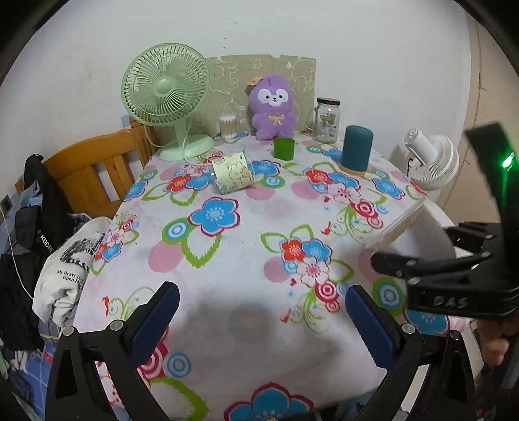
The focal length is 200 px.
- With the camera held level facing south, which way from centre lies the green fan, east or west?
= east
- If an object sitting exactly at the photo's centre swapped places with the green fan, which way would that object move, left or right?
= left
- Cutting a taut straight cable from the camera to each object, which object, the purple plush or the green fan, gets the shorter cable?
= the green fan
